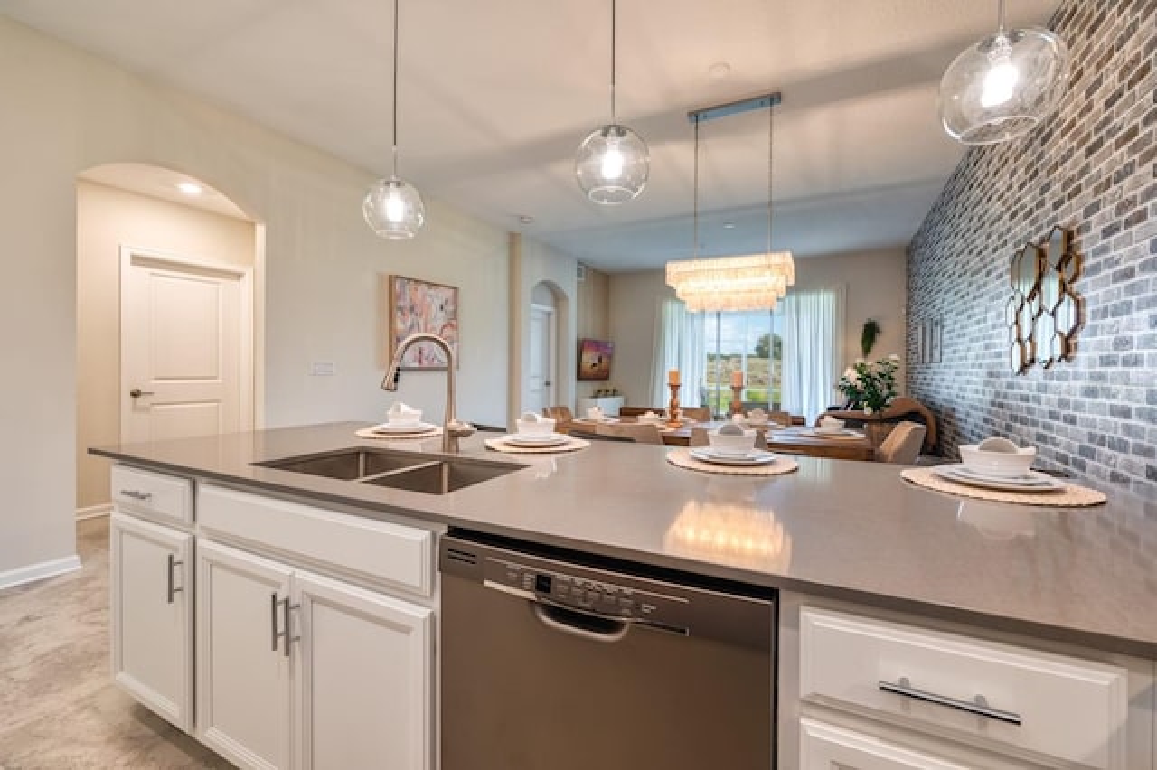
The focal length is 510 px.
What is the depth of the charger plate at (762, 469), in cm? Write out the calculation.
Endpoints: (666, 459), (798, 468)
Actual span ≈ 36.8 cm
Span in the image = √((798 - 666)² + (468 - 459)²) = 132 px
Distance = focal length × actual span / span in the image = 510 × 36.8 / 132 = 142.2 cm
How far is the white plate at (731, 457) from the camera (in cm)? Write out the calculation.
Endpoints: (689, 454), (776, 458)
Actual span ≈ 24.7 cm
Span in the image = √((776 - 689)² + (458 - 454)²) = 87 px
Distance = focal length × actual span / span in the image = 510 × 24.7 / 87 = 144.8 cm
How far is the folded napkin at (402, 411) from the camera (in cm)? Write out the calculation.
Endpoints: (386, 412), (422, 417)
Actual span ≈ 14.6 cm
Span in the image = √((422 - 386)² + (417 - 412)²) = 36 px
Distance = focal length × actual span / span in the image = 510 × 14.6 / 36 = 206.8 cm
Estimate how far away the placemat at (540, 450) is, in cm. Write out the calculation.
Endpoints: (485, 445), (588, 446)
Actual span ≈ 34.5 cm
Span in the image = √((588 - 485)² + (446 - 445)²) = 103 px
Distance = focal length × actual span / span in the image = 510 × 34.5 / 103 = 170.8 cm
